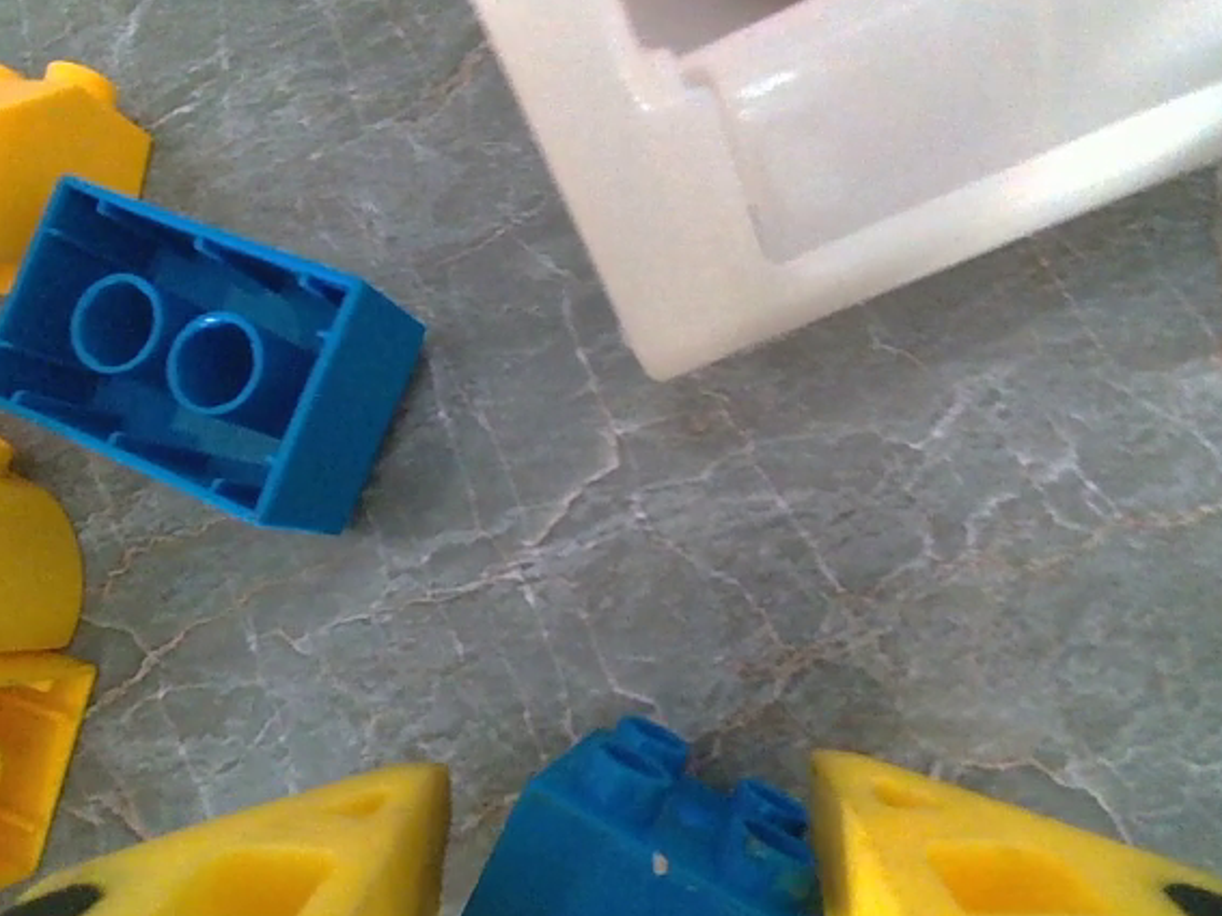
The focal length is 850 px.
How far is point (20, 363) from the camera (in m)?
0.11
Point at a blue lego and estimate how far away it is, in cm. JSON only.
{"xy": [231, 367], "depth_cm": 10.9}
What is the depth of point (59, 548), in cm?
12.5
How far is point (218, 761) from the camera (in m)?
0.12
